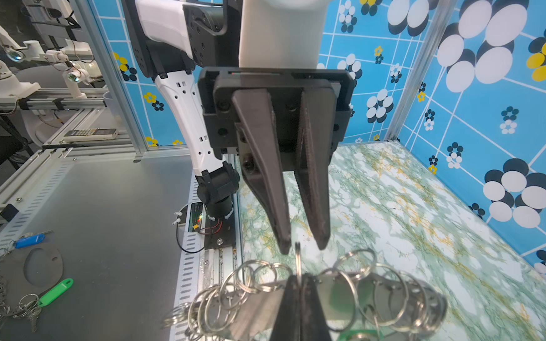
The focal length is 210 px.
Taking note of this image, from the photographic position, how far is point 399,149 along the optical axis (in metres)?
0.836

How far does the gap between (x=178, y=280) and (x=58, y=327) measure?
0.591 ft

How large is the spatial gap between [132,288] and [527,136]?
0.994 meters

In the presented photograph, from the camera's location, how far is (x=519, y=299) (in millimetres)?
413

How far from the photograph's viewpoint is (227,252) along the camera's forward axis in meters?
0.501

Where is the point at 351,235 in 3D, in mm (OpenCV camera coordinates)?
(210, 160, 536)

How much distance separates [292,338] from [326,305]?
0.207 m

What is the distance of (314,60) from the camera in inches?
5.69

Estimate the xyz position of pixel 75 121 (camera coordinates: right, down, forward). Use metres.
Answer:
(-0.735, -0.176, 0.886)

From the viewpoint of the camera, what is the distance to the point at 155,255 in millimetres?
497

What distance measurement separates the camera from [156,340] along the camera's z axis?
0.388 metres

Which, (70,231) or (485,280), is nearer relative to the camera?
(485,280)

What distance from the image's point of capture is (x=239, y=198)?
62.1 cm

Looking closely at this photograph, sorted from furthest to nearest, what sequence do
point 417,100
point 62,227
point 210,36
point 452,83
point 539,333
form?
point 417,100 > point 452,83 > point 62,227 > point 539,333 > point 210,36

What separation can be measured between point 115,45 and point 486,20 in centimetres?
104.4

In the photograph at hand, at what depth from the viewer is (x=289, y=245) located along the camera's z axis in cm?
10.7

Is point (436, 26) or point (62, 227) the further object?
point (436, 26)

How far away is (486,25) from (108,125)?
130.7cm

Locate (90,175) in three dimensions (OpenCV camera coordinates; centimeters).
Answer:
(-52.0, 1.2, 67.4)

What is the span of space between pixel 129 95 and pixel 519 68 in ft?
3.580

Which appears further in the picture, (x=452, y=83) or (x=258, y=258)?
(x=452, y=83)

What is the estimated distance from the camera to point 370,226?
1.821 ft

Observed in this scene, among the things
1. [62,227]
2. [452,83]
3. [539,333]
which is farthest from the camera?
[452,83]
